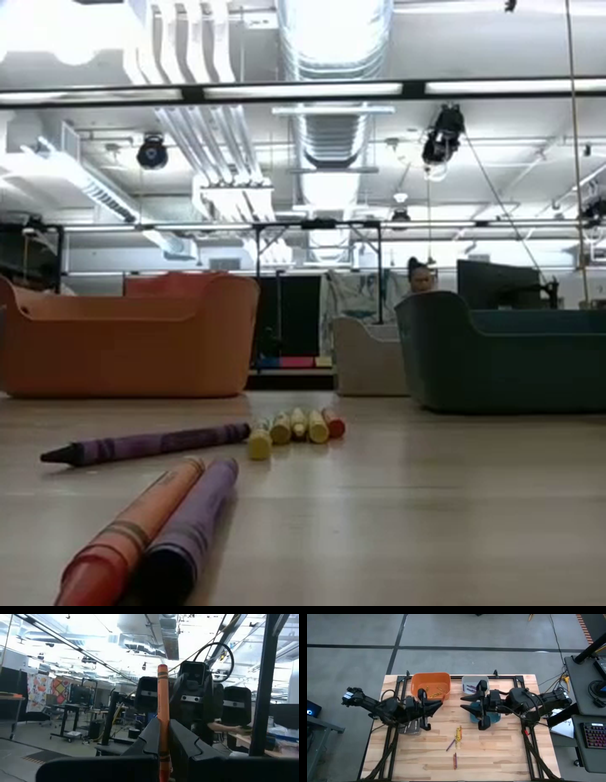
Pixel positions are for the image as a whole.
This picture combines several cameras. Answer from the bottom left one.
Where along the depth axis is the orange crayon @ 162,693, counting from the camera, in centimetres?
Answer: That's 10.8 cm.
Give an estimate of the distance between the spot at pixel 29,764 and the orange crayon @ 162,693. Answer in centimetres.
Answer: The distance is about 343.6 cm.
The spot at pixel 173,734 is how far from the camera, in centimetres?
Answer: About 8.0 cm.
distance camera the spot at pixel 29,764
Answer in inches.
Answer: Maybe 101.6 in.
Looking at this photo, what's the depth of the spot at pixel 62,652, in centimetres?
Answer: I'd estimate 535.8 cm.
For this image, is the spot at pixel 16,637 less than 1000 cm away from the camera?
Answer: Yep
